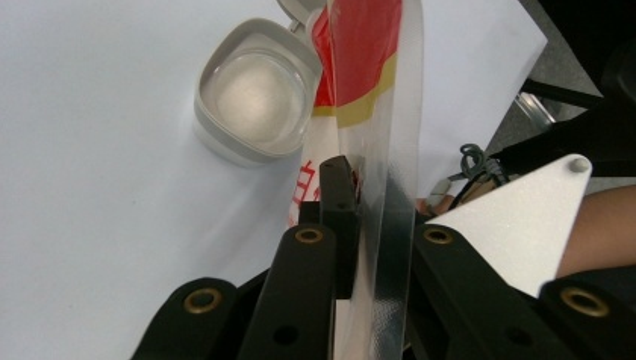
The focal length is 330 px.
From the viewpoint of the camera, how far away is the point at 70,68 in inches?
9.63

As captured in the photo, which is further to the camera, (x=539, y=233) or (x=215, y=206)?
(x=215, y=206)

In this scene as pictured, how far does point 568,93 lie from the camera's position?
4.270ft

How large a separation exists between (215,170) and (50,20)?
0.16 meters

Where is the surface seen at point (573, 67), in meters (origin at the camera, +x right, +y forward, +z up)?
(1.209, 1.539, 0.535)

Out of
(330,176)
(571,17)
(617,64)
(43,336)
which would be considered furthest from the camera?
(571,17)

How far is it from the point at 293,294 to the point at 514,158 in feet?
1.98

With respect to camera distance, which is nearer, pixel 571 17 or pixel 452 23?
pixel 452 23

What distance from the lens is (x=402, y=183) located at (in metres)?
0.07

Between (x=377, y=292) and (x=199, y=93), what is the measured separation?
0.494 feet

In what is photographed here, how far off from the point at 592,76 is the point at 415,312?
1699 mm

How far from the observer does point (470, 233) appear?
12.5cm

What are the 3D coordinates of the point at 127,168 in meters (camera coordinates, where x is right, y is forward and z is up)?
(-0.148, 0.256, 0.009)

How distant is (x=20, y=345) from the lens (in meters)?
0.23

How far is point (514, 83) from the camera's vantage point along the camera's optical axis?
40.8cm

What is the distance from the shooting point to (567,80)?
5.004 ft

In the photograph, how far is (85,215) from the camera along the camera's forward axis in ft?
0.80

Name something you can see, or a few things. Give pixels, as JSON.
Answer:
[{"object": "open white container", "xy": [258, 100]}]
